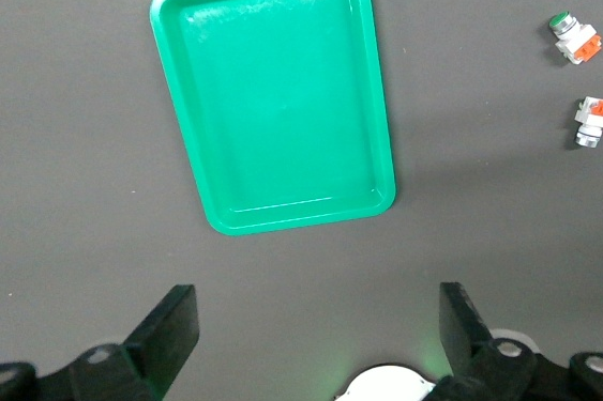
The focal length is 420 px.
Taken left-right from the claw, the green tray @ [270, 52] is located 8.7 cm to the left.
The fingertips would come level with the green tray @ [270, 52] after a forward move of 38.2 cm.
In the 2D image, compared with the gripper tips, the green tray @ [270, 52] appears higher.
